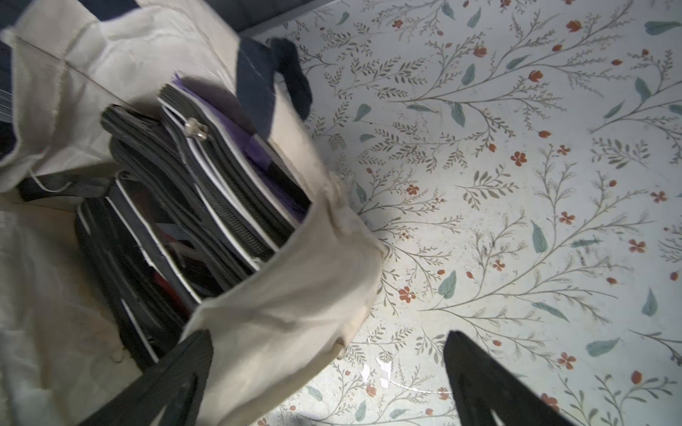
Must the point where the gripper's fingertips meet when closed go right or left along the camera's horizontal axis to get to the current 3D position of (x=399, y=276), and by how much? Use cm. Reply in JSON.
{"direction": "right", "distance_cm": 8.7}

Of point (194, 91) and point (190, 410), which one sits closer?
point (190, 410)

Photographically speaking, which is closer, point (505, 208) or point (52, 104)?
point (52, 104)

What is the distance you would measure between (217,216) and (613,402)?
0.406 metres

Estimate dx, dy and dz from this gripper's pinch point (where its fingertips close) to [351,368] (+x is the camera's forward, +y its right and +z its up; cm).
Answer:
(20.8, 2.4, -13.8)

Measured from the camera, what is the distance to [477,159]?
1.014 ft

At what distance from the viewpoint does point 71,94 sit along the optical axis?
0.636 feet

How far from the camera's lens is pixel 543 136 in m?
0.294

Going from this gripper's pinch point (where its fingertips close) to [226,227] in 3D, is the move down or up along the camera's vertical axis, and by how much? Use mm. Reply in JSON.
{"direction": "up", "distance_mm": 39}

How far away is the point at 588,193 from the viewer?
0.898ft

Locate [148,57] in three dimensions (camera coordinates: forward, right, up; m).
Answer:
(0.192, -0.147, 0.114)

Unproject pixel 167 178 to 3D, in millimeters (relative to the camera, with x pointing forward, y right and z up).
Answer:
(203, -139, 25)

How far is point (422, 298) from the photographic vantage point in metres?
0.296

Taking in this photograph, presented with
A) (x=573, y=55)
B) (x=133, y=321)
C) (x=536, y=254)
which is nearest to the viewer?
(x=133, y=321)

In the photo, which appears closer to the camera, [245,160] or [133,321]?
[245,160]

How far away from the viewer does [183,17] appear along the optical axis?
6.07 inches

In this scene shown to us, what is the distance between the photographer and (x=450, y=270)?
0.294 m

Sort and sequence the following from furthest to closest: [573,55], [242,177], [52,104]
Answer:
1. [573,55]
2. [52,104]
3. [242,177]

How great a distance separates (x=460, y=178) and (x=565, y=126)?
0.132 meters

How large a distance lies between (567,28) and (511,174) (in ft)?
0.640

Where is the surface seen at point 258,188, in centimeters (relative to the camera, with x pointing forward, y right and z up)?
(16.5, -5.1, 1.3)

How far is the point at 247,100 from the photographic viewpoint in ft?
0.438

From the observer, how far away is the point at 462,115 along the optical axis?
324 millimetres

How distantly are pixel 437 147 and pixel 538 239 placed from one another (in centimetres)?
15.4

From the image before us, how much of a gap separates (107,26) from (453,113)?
14.28 inches

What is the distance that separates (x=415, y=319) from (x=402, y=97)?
0.285 m

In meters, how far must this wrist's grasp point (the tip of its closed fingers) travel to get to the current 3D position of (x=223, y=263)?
0.125
